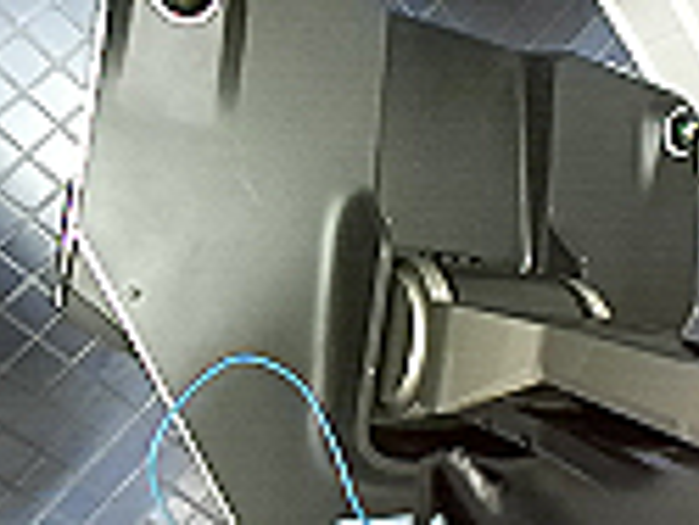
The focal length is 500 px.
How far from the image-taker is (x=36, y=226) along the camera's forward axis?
2.024 feet

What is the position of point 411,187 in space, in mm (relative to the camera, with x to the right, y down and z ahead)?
(58, -72, 478)

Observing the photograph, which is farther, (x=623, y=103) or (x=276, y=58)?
(x=623, y=103)

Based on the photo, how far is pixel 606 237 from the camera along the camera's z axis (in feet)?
1.69

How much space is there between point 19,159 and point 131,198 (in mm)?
353

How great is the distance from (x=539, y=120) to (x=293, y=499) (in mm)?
436

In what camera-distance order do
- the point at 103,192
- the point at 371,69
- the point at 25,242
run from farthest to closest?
the point at 25,242, the point at 371,69, the point at 103,192

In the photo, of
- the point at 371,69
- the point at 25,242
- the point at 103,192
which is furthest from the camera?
the point at 25,242

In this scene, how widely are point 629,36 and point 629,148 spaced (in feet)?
1.81

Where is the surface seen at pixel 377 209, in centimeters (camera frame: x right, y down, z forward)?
(2.3, -4.3, 41.1)

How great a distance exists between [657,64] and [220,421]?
104.1cm

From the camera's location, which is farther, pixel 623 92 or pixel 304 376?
pixel 623 92

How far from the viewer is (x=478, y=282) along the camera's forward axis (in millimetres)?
390

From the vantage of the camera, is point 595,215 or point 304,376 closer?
point 304,376

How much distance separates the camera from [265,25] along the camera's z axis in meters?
0.42

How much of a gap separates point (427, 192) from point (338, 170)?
0.345ft

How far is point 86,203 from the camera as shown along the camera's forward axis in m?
0.35

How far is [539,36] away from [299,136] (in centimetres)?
64.0

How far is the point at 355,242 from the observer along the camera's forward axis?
1.340ft

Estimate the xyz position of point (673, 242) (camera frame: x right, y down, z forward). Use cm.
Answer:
(36.2, -2.2, 54.9)

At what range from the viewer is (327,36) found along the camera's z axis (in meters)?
0.44

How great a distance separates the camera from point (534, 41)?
2.787ft

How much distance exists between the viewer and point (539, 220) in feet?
1.68
